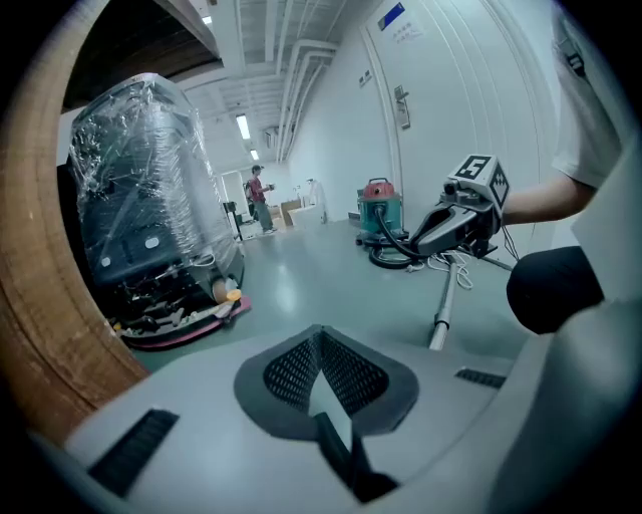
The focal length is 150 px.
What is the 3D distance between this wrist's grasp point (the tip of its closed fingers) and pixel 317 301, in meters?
0.524

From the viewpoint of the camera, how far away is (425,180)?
862 mm

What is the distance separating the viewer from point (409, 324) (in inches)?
16.51

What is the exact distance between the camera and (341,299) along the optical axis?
60.1cm

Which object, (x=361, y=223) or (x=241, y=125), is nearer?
(x=361, y=223)

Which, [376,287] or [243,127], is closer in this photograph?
[376,287]

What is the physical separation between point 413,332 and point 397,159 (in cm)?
122.2

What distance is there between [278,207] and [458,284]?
5865 mm

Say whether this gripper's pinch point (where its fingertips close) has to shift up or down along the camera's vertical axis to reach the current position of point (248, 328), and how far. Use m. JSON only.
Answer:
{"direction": "down", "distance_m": 0.234}

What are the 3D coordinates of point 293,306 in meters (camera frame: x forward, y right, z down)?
(0.601, -0.117, 0.224)

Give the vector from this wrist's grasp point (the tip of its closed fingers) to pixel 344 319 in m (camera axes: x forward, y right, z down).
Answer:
(0.388, 0.073, 0.180)

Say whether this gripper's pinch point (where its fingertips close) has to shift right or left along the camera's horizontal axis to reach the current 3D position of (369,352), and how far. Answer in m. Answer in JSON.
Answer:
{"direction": "right", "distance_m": 0.018}

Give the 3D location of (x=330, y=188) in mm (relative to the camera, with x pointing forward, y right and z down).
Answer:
(2575, 163, -1160)

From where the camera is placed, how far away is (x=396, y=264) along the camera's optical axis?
2.424 feet

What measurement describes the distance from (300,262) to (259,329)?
56.2 centimetres

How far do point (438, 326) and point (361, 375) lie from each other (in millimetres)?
427

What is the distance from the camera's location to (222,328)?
505 mm

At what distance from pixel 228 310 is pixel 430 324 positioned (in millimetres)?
690

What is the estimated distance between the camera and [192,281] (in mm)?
491

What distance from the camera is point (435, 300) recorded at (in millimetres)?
480

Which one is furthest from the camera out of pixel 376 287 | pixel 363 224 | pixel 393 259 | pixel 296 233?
pixel 296 233

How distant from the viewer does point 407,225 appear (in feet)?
3.804

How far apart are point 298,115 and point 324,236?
10.434ft

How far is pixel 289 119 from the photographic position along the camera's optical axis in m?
2.724

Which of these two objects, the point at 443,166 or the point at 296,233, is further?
the point at 296,233

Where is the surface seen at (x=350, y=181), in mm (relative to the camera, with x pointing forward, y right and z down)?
(1859, 384, -946)

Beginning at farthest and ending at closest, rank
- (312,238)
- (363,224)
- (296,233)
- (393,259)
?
1. (296,233)
2. (312,238)
3. (363,224)
4. (393,259)
